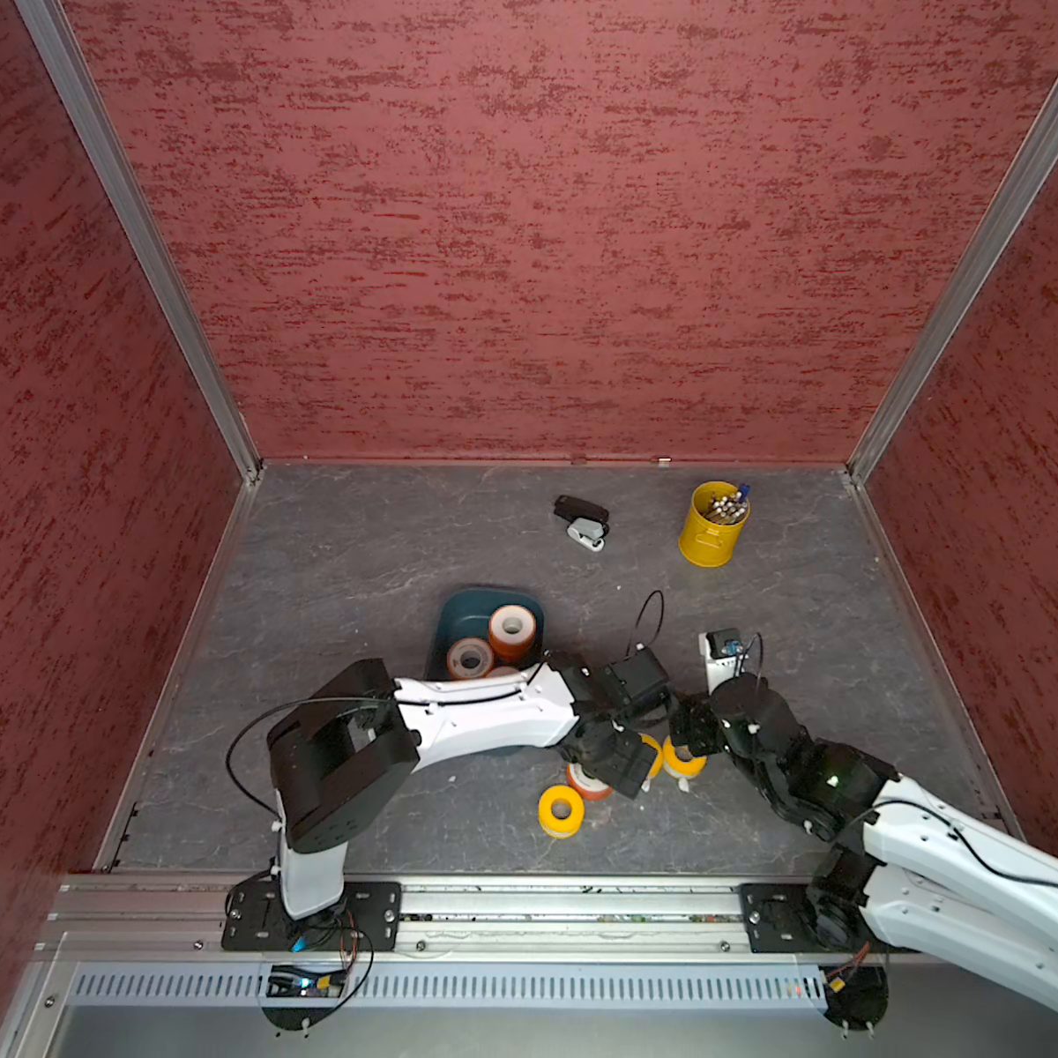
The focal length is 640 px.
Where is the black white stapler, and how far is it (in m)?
(588, 527), 1.093 m
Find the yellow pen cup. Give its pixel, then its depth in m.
(718, 511), 0.944 m
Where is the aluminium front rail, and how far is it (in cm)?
(115, 920), 76.8 cm
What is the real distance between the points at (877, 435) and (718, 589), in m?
0.455
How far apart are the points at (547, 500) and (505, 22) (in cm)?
69.9
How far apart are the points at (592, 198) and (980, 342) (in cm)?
61.6
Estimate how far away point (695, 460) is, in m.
1.270
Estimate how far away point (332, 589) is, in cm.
105.7
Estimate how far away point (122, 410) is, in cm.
88.5
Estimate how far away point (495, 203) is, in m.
0.880
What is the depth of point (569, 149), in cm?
82.3
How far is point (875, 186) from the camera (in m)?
0.867
